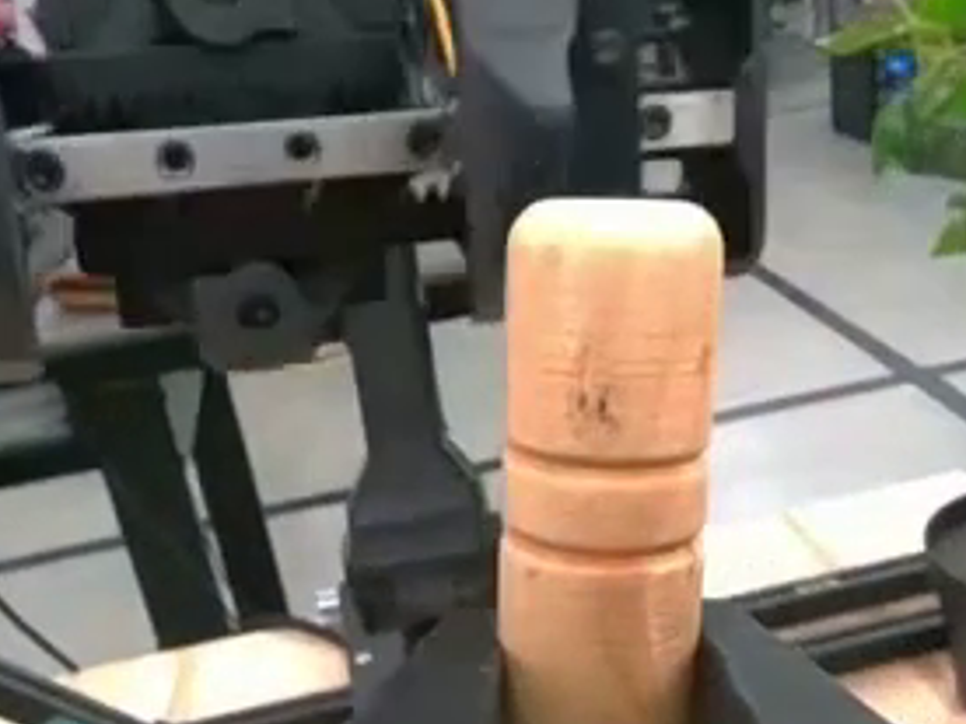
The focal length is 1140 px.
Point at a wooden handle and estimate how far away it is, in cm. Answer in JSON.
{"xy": [603, 704], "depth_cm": 9.3}
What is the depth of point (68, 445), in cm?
104.6
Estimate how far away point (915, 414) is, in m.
2.81
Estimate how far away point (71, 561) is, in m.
2.70
